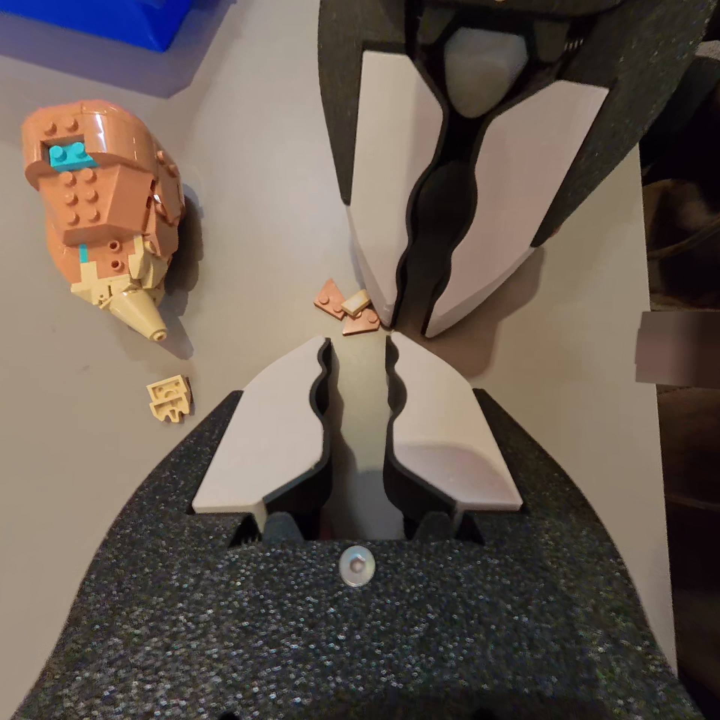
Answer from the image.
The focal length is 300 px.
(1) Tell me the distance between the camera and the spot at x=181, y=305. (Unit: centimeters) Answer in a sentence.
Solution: Relative to the camera, the spot at x=181, y=305 sits at a depth of 15.3 cm.
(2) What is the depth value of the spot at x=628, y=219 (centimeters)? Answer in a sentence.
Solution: Looking through the camera, the spot at x=628, y=219 is about 15.8 cm away.
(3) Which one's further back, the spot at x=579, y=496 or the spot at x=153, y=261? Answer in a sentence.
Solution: Out of the spot at x=579, y=496 and the spot at x=153, y=261, the one further from the camera is the spot at x=153, y=261.
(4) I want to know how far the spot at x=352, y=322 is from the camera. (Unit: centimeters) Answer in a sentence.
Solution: From the look of it, the spot at x=352, y=322 is 14.8 cm from the camera.
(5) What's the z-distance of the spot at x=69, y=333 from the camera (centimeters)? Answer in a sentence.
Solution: The camera sees the spot at x=69, y=333 at a depth of 15.0 cm.
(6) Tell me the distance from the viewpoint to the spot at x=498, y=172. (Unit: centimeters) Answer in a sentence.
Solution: The camera's distance to the spot at x=498, y=172 comes out to 9.2 cm.
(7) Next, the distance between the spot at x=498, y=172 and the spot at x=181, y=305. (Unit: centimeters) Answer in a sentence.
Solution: From the spot at x=498, y=172 to the spot at x=181, y=305 it is 14.9 cm.
